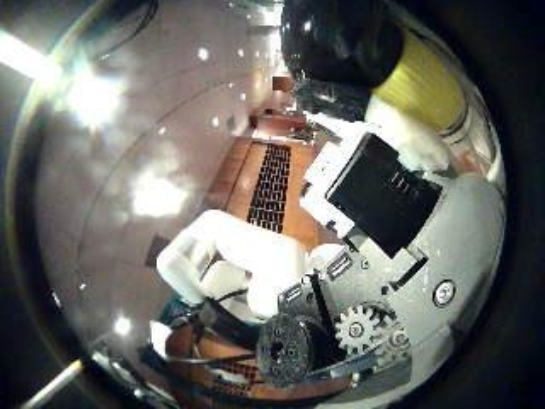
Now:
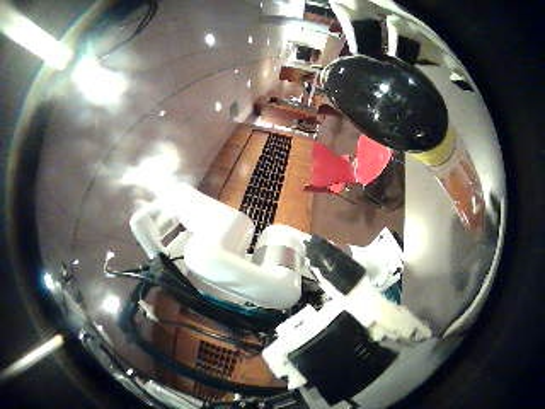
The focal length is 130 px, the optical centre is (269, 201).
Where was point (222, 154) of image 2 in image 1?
[223, 168]
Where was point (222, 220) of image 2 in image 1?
[283, 252]
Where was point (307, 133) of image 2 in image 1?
[305, 141]
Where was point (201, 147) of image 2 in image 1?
[203, 163]
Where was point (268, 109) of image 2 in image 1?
[264, 121]
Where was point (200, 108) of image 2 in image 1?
[198, 123]
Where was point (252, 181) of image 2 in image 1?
[256, 193]
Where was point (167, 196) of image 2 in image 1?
[200, 226]
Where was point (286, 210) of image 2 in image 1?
[293, 220]
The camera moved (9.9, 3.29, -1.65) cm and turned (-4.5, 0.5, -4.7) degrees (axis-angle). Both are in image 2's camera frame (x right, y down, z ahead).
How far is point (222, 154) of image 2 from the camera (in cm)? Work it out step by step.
Match in image 1: (223, 168)
Lens distortion: small
Without the rotation = (223, 168) rotated by (4.5, -0.5, 4.7) degrees = (224, 153)
Disparity in x = 224 - 222 = 2 px, too small to triangulate
Estimated depth ≈ 363.5 cm
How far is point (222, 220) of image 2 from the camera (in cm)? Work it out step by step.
Match in image 1: (283, 252)
Lens distortion: small
Without the rotation = (283, 252) rotated by (4.5, -0.5, 4.7) degrees = (278, 241)
Disparity in x = 278 - 222 = 56 px
Pixels from centre = 278 - 269 = 9 px
Depth = (focal length × move right - pixels from centre × move ahead) / disparity = (130 × 9.9 - 9 × (-1.65)) / 56 = (1287 - (-14.85)) / 56 = 1301.85 / 56 = 23.2 cm
